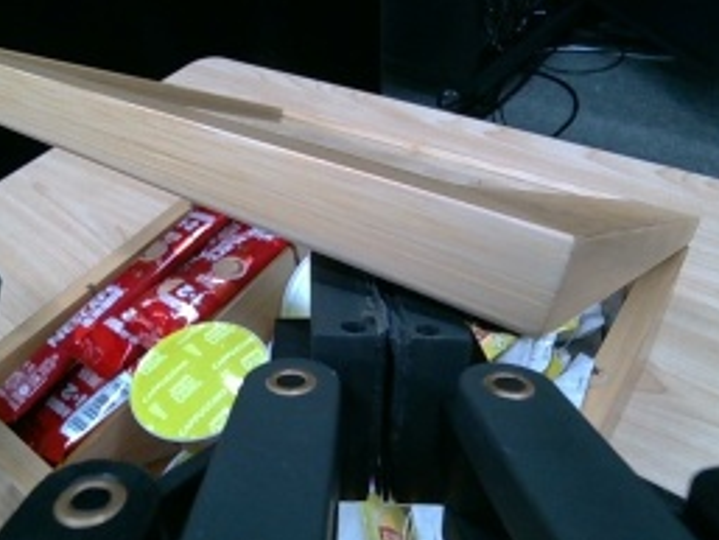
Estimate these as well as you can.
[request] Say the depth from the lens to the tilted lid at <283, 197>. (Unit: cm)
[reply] The camera is 9.2 cm from the tilted lid at <283, 197>.
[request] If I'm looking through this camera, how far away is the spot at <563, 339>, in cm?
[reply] It's roughly 26.1 cm from the lens.
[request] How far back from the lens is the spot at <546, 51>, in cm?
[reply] Close to 187.2 cm.
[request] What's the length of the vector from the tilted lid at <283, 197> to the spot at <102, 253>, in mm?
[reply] It's about 363 mm.
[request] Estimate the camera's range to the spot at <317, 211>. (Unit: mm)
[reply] Depth: 89 mm.
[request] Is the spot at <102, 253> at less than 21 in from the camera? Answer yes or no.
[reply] yes
